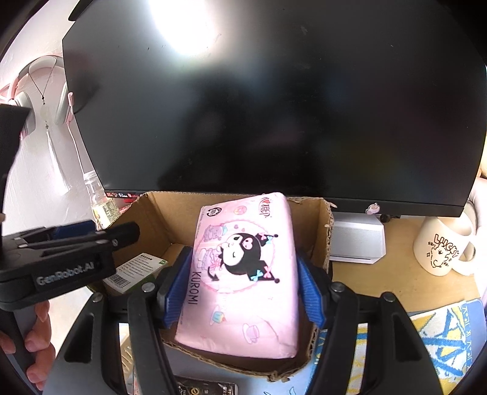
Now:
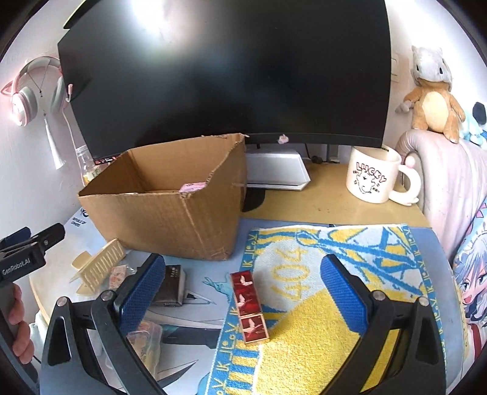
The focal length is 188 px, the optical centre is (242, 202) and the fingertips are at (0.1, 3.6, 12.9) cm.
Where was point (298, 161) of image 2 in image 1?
[380, 234]
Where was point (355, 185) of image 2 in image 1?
[427, 258]
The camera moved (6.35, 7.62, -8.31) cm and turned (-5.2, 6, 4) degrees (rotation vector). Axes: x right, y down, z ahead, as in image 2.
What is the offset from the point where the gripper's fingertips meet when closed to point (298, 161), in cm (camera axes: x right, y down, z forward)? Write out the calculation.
Match in image 1: (380, 234)
Lens distortion: too large to triangulate
Depth by eye ≈ 28.6 cm
Right of the camera ≈ 8.9 cm
Down from the camera ≈ -6.5 cm
From the fingertips = (right, down, depth) - fingertips = (8.9, -6.5, 28.6) - (0.1, 3.6, 12.9) = (8.8, -10.1, 15.7) cm
Between the fingers? no
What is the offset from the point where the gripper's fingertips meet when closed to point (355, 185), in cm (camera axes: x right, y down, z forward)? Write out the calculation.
Match in image 1: (427, 258)
Lens distortion: too large to triangulate
Depth by eye ≈ 28.0 cm
Right of the camera ≈ 19.5 cm
Down from the camera ≈ -2.9 cm
From the fingertips = (right, down, depth) - fingertips = (19.5, -2.9, 28.0) - (0.1, 3.6, 12.9) = (19.4, -6.5, 15.1) cm
Between the fingers? no
